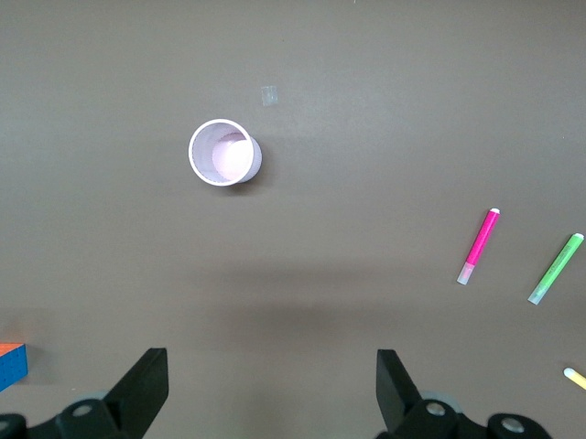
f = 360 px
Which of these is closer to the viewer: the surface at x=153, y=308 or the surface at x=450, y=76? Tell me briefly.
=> That's the surface at x=450, y=76.
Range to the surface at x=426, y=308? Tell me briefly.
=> Somewhere near 596 mm.
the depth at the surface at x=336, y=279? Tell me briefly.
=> Somewhere near 595 mm.
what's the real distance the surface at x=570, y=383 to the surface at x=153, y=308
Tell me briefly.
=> Looks like 732 mm.
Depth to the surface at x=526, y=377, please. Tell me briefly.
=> Its depth is about 606 mm.
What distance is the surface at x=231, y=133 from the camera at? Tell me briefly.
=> The camera is 541 mm from the surface at x=231, y=133.
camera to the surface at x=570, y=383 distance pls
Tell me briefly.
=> Somewhere near 604 mm.
